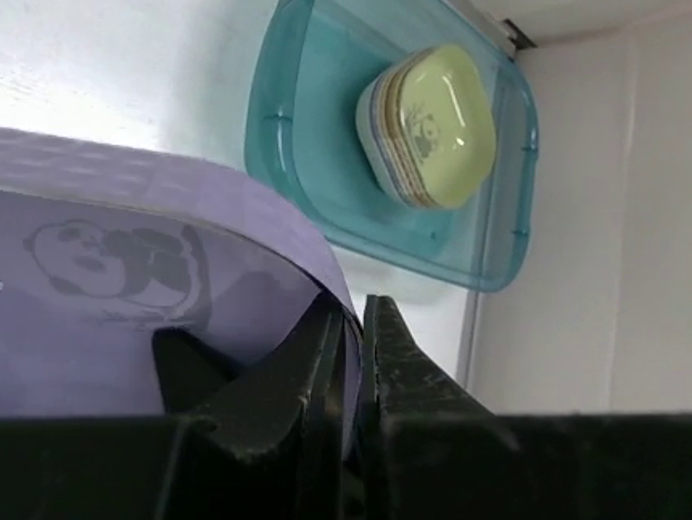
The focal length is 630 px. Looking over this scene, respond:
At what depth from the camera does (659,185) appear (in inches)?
27.66

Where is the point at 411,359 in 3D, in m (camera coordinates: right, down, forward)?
(0.010, 0.016, 0.100)

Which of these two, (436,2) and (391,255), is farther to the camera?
(436,2)

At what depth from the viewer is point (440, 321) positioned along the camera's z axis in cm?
71.6

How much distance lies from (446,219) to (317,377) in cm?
63.3

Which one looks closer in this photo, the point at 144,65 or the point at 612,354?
the point at 144,65

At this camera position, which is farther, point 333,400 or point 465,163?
point 465,163

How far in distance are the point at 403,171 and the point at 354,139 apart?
0.064 meters

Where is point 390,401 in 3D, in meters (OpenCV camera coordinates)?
(0.006, 0.019, 0.083)

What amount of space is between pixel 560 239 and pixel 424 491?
78.7 cm

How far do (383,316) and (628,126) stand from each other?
727 mm

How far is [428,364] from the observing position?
99 millimetres

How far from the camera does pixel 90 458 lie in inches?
1.32

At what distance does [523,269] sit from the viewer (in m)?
0.794

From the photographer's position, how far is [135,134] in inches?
17.82

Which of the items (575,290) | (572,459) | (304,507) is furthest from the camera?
(575,290)

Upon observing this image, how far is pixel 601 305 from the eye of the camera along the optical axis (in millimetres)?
721

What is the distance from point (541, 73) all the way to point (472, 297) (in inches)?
13.22

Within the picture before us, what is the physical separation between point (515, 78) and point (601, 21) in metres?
0.186

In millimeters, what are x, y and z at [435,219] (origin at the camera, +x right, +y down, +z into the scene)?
(100, -45, 698)

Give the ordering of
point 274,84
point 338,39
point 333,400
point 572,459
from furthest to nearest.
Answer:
point 338,39
point 274,84
point 333,400
point 572,459

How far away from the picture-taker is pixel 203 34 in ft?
1.603

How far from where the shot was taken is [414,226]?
0.673 m
